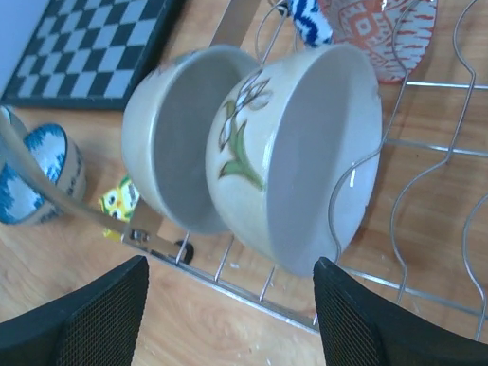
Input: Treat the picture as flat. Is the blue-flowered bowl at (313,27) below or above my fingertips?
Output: Above.
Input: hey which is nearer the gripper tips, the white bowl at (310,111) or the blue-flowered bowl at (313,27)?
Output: The white bowl.
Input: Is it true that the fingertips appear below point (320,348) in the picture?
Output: No.
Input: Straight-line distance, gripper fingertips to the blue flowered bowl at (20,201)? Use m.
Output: 0.405 meters.
